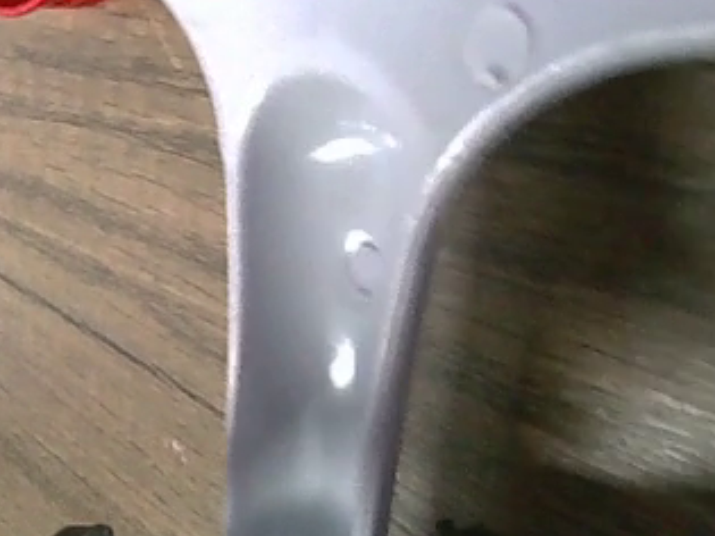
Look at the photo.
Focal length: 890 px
For the spot at column 695, row 10 and the spot at column 39, row 196, whose distance to the camera is larger?
=> the spot at column 39, row 196
Where along the depth axis is the spot at column 430, row 457, counting from the camera?
=> 4.0 inches
Estimate how far the spot at column 39, row 196 lies from the spot at column 707, row 130 in the physical scene.
=> 4.8 inches
Which is more close to camera, the spot at column 707, row 130 or the spot at column 62, row 400?
=> the spot at column 707, row 130
Report the point-to-point distance between the spot at column 62, row 400 and the spot at column 259, row 198.
=> 4.1 inches
